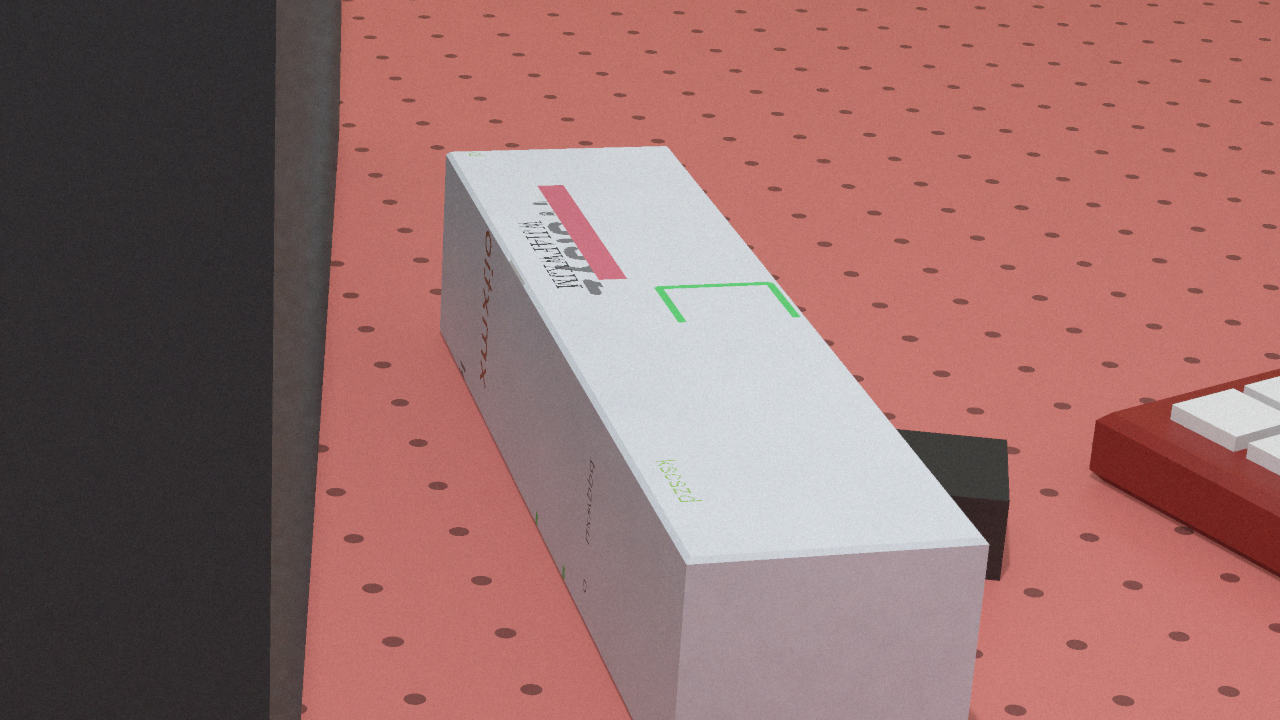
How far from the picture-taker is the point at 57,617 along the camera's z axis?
0.911ft

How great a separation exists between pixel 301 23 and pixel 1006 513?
0.185 metres

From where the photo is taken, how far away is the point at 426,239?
61.6 centimetres

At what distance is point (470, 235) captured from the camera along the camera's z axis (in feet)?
1.745

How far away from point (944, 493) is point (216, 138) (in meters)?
0.185

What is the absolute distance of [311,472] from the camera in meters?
0.457

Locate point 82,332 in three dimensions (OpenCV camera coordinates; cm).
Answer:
(-5.3, -0.3, 26.6)

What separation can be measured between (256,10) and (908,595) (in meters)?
0.180

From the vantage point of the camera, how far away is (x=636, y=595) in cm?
42.2

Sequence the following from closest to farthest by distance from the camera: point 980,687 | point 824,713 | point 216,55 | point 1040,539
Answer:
point 216,55 < point 824,713 < point 980,687 < point 1040,539

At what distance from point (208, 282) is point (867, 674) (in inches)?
6.73

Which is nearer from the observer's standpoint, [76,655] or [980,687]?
[76,655]

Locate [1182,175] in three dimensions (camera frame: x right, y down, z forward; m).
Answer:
(0.134, -0.046, 0.689)

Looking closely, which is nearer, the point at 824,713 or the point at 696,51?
the point at 824,713

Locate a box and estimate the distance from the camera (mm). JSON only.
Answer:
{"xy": [700, 451], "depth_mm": 428}

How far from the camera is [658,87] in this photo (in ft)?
2.394

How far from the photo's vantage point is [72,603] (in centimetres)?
27.7

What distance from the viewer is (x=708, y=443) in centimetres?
43.0
